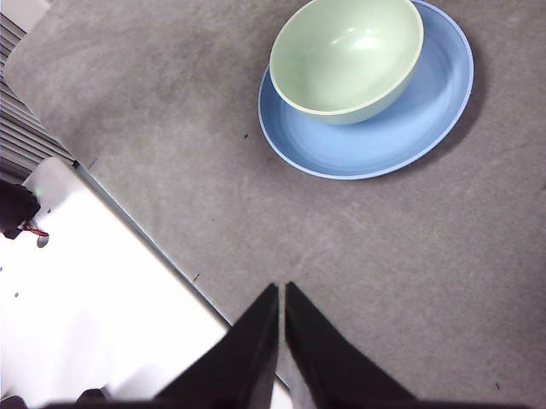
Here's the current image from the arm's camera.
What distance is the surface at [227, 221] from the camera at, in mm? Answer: Approximately 392mm.
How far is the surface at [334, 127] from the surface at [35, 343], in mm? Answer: It comes to 400mm.
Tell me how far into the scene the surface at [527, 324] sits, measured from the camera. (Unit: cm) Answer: Roughly 27.5cm from the viewpoint.
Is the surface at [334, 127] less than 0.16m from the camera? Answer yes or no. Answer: No.
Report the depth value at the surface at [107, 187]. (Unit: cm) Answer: The depth is 46.4cm.
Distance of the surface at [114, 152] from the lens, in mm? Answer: The camera is 479mm from the surface at [114, 152].
